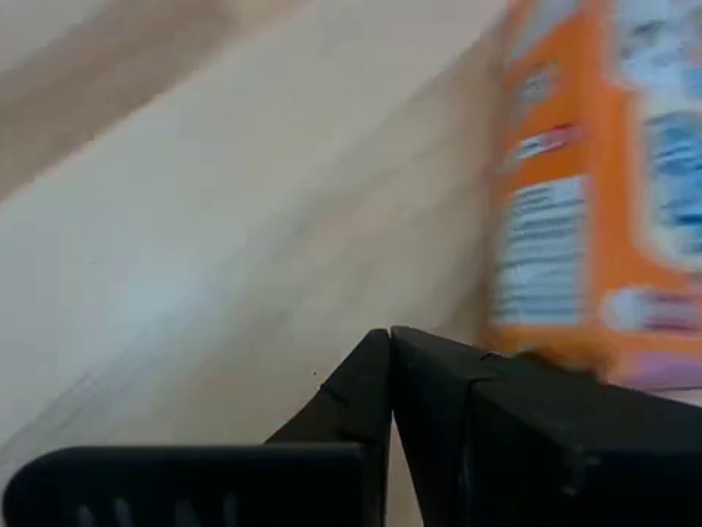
In this image, the depth of point (97, 264) is roughly 10.9 cm.
Along the depth axis, point (357, 249) lies beyond the box at (617, 205) by 2.3 cm.
The range from the camera to point (496, 106) is 16.5 cm.
Relative to the camera, point (556, 385) sits at a depth of 6.5 cm.
In camera coordinates, point (66, 119) has a depth of 11.6 cm.
The range from the camera to point (385, 34) is 15.8 cm.
The direct distance between point (556, 385) and the box at (617, 205) works out to 6.4 cm.
From the lens, point (500, 30) is about 17.5 cm away.
